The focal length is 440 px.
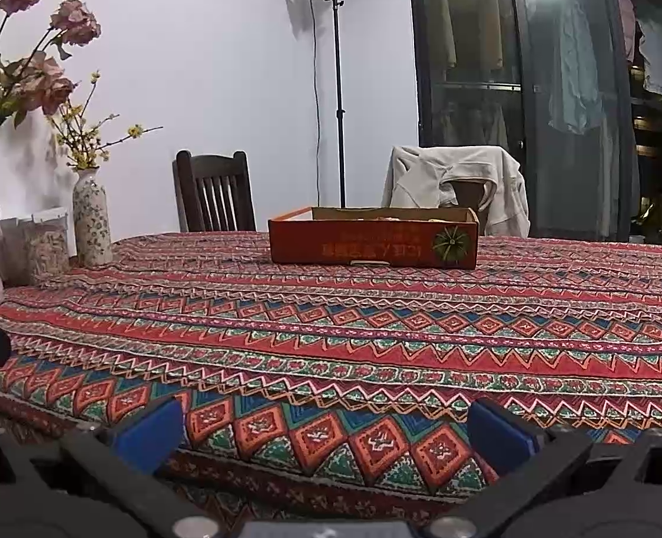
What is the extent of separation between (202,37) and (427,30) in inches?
53.83

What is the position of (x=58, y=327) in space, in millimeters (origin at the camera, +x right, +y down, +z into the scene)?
(-308, 62, 421)

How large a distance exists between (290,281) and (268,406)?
326 millimetres

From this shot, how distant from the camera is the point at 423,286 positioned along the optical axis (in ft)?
1.78

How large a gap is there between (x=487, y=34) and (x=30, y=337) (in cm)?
246.1

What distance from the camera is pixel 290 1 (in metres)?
1.90

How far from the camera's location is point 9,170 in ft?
2.15

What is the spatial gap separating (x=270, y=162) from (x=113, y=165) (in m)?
0.87

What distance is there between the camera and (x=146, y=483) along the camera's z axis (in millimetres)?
64

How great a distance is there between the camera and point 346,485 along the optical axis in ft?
0.71

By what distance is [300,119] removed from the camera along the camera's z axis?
6.534ft

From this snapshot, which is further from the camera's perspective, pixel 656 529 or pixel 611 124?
pixel 611 124

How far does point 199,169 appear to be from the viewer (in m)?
1.28

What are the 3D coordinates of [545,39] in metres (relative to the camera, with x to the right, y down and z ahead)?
(1.236, -1.355, 2.071)

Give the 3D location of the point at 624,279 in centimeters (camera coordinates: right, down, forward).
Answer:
(43.7, 0.9, 54.6)

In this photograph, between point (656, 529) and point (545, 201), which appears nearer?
point (656, 529)

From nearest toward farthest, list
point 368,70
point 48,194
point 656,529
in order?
1. point 656,529
2. point 48,194
3. point 368,70

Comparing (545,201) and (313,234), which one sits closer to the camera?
(313,234)

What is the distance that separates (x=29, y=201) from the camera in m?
0.71

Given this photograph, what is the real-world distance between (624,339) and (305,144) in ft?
6.14

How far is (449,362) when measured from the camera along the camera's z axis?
32.8 cm

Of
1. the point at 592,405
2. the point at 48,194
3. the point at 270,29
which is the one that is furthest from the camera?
the point at 270,29

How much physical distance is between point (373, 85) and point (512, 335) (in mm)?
1987
